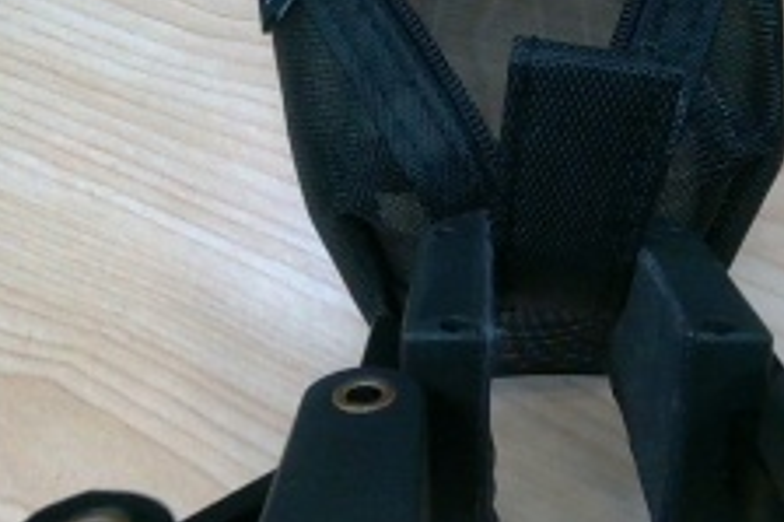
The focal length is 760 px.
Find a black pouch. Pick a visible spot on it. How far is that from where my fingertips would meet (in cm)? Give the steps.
Where the fingertips would meet: at (538, 289), depth ≈ 11.2 cm
Black pouch: at (523, 8), depth ≈ 20.5 cm
Forward = object depth - fingertip depth = 20.5 - 11.2 = 9.3 cm
Right of the fingertips ≈ 0.3 cm
Down from the fingertips ≈ -7.0 cm
Total distance = sqrt(forward^2 + right^2 + down^2) = sqrt(9.3^2 + 0.3^2 + (-7.0)^2) = 11.6 cm
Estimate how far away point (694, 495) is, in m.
0.08
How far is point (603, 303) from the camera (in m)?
0.10
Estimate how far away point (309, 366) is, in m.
0.16
